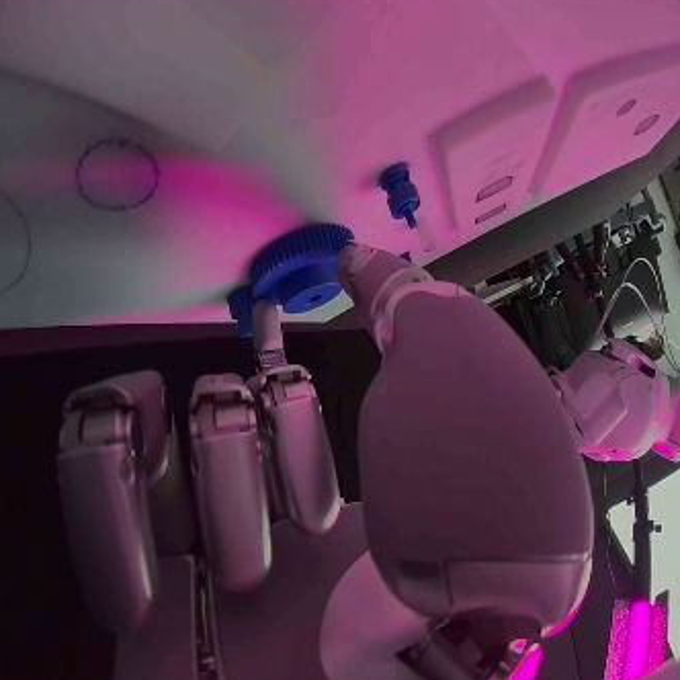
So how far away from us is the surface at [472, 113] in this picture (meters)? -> Approx. 0.086 meters.
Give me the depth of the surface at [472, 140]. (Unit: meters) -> Approx. 0.091 meters.
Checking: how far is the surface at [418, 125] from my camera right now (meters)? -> Approx. 0.088 meters.
